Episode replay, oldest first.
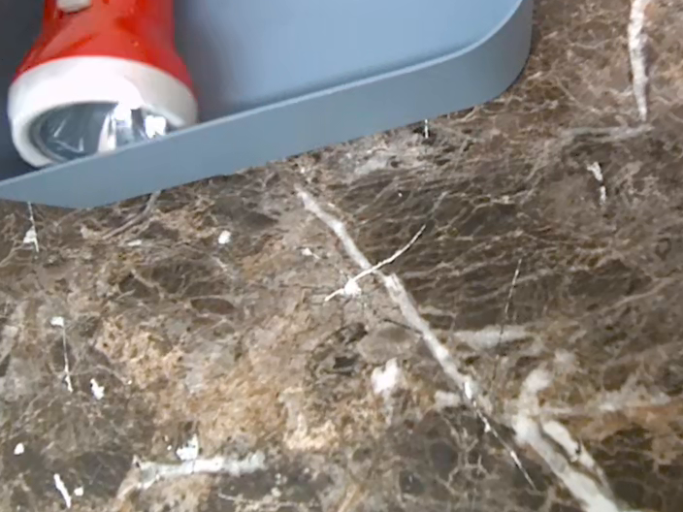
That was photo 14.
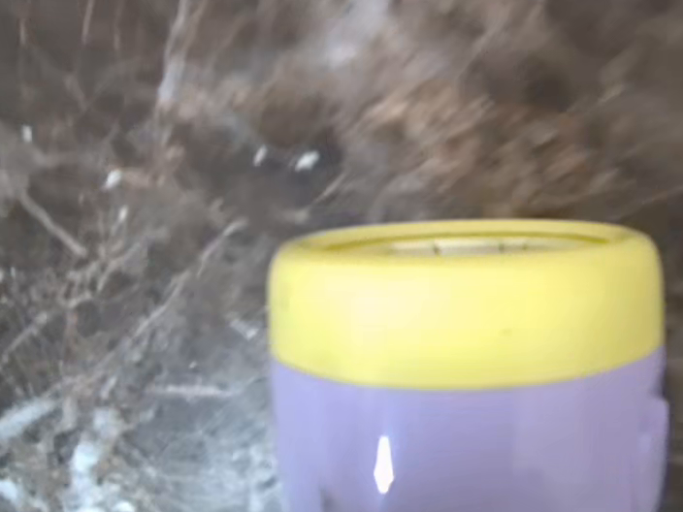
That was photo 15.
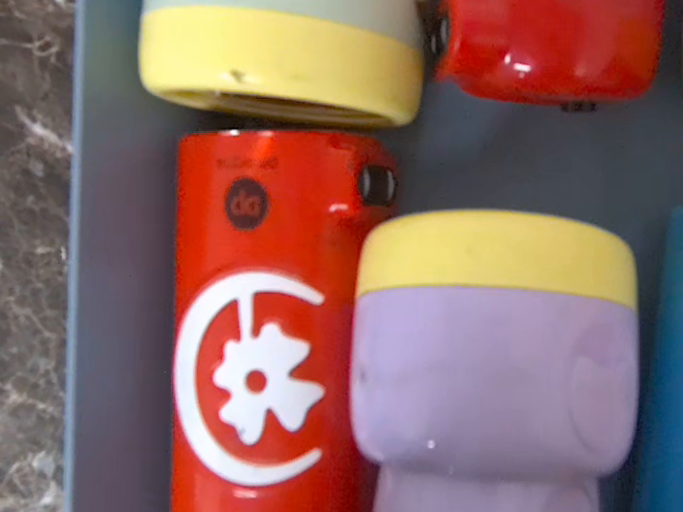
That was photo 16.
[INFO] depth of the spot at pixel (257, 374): 11.3 cm.
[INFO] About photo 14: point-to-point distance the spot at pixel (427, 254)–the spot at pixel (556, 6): 8.2 cm.
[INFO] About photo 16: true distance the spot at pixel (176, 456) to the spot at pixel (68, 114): 7.9 cm.
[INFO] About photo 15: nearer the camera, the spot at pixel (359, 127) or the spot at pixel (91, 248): The spot at pixel (359, 127).
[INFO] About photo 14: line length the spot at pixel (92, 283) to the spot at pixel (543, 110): 15.4 cm.
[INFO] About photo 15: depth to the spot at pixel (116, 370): 14.4 cm.
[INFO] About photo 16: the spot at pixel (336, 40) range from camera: 9.4 cm.
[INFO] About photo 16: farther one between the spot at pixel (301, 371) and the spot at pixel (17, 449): The spot at pixel (17, 449).
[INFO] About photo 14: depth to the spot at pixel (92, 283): 23.4 cm.
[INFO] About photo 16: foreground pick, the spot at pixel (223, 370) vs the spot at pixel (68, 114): The spot at pixel (223, 370).
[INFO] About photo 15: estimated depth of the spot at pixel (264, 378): 13.2 cm.
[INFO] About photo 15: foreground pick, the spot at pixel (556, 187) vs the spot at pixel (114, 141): The spot at pixel (556, 187).
